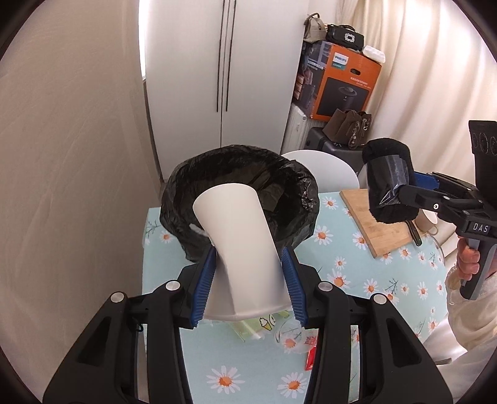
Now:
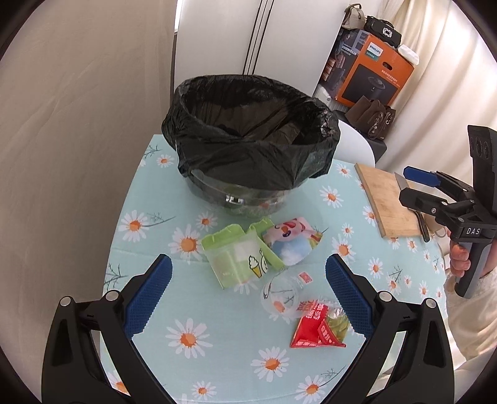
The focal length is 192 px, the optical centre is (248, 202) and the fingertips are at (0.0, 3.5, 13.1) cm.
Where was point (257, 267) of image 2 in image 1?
[267, 324]
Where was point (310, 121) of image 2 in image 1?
[291, 183]
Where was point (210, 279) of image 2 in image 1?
[232, 335]
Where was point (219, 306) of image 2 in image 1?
[243, 352]
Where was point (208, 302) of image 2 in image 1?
[234, 351]
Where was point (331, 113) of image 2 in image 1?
[309, 180]
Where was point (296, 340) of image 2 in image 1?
[309, 364]
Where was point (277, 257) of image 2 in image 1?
[281, 311]
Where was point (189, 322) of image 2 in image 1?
[223, 368]
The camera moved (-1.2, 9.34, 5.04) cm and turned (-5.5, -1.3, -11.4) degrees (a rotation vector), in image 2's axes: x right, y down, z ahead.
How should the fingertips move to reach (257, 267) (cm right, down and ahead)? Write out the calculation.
Match in image 1: (267, 324)
Lens distortion: too large to triangulate
Depth by eye ≈ 23.0 cm
Right of the camera ≈ 1.2 cm
Down from the camera ≈ 8.2 cm
Offset = (right, down, depth) - fingertips = (1.2, 8.2, 23.0) - (0.0, 3.5, 13.1) = (1.2, 4.7, 9.9) cm
Between the fingers? no
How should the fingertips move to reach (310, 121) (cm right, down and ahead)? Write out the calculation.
Match in image 1: (291, 183)
Lens distortion: too large to triangulate
Depth by eye ≈ 30.2 cm
Right of the camera ≈ 10.9 cm
Down from the camera ≈ -14.0 cm
Offset = (right, down, depth) - fingertips = (10.9, -14.0, 30.2) - (0.0, 3.5, 13.1) = (10.9, -17.5, 17.1) cm
Between the fingers? no
